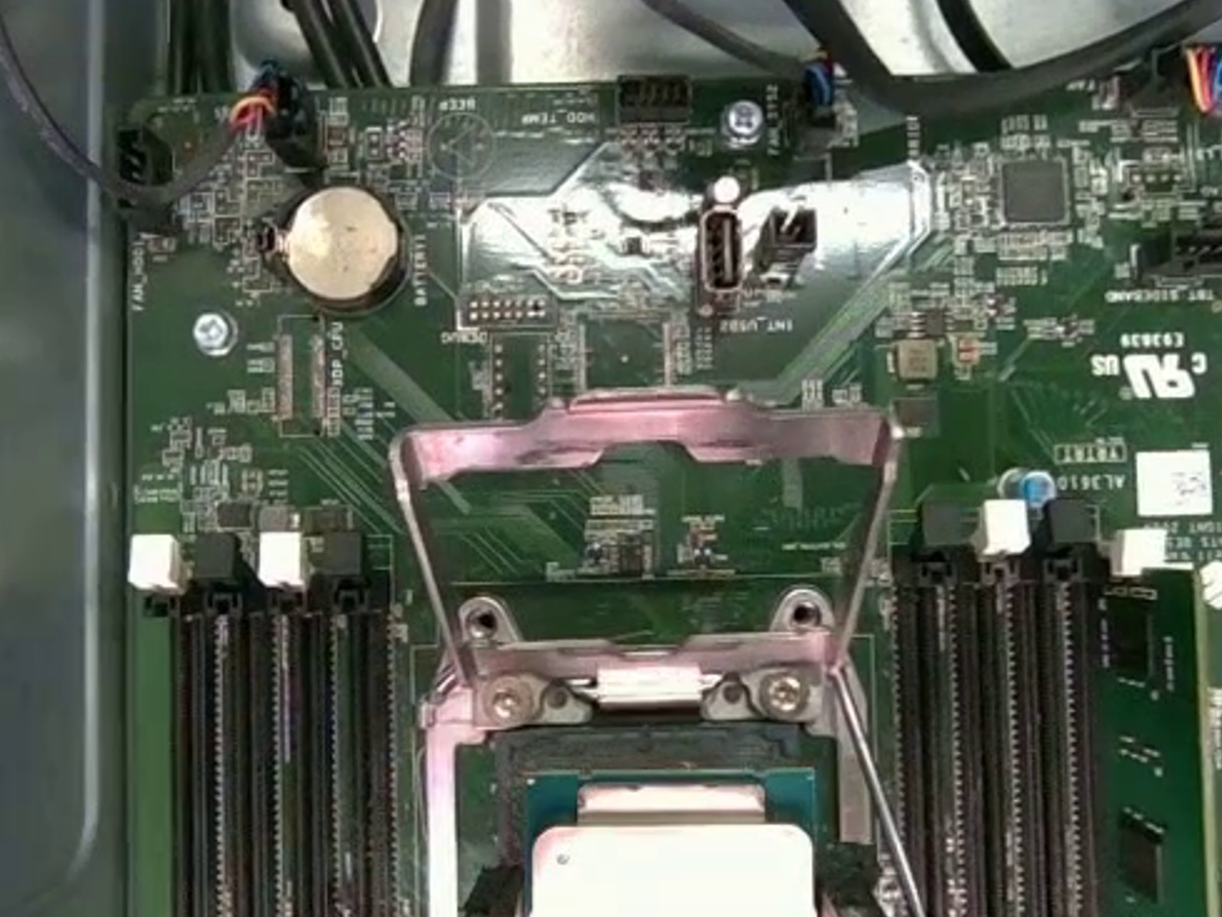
**Estimate the true distance between the chip located at (1030, 181) and the green motherboard located at (1108, 306). (in metres)**
~0.026 m

**To grasp the chip located at (1030, 181), what opening width is needed? (in metres)**
~0.012 m

**Say the depth of the green motherboard. (in metres)**
~0.176 m

